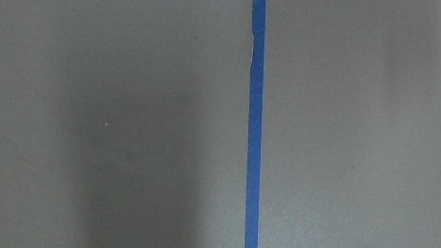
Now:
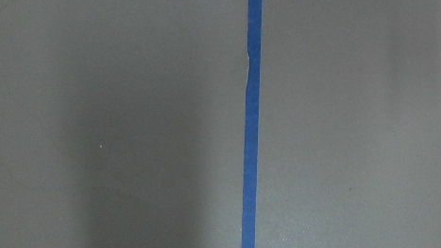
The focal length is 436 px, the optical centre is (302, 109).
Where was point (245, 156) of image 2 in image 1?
[249, 135]
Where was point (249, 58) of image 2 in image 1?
[254, 37]
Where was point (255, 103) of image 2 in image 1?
[259, 82]
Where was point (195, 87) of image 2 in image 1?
[199, 66]
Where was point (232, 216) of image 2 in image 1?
[236, 194]
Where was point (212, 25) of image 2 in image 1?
[218, 4]
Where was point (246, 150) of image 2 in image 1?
[250, 129]
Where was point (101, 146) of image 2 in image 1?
[106, 124]
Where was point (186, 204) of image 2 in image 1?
[190, 182]
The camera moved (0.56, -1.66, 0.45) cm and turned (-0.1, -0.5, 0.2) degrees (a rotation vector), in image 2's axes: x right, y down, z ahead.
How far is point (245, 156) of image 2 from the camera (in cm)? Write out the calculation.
In image 1: (249, 135)
Lens distortion: small
Corrected for the turn = (249, 135) rotated by (0.1, 0.5, -0.2) degrees = (253, 134)
Disparity in y = 134 - 156 = -22 px
Pixels from centre = 134 - 109 = 25 px
Depth = (focal length · move down - pixels from centre · move ahead) / disparity = (436 · (-1.66) - 25 · 0.45) / (-22) = (-723.76 - 11.25) / (-22) = -735.01 / (-22) = 33.4 cm
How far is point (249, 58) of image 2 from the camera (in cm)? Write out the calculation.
In image 1: (254, 37)
Lens distortion: small
Corrected for the turn = (254, 37) rotated by (0.1, 0.5, -0.2) degrees = (258, 36)
Disparity in y = 36 - 58 = -22 px
Pixels from centre = 36 - 109 = -73 px
Depth = (focal length · move down - pixels from centre · move ahead) / disparity = (436 · (-1.66) - (-73) · 0.45) / (-22) = (-723.76 - (-32.85)) / (-22) = -690.91 / (-22) = 31.4 cm
